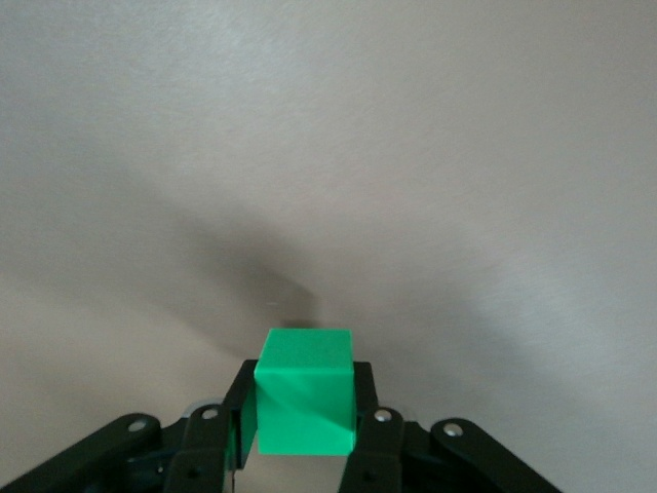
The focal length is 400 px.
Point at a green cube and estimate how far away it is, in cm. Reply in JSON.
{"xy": [304, 370], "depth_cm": 13.0}
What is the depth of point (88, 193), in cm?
17.9
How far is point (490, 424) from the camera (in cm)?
19.6
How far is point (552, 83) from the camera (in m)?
0.172
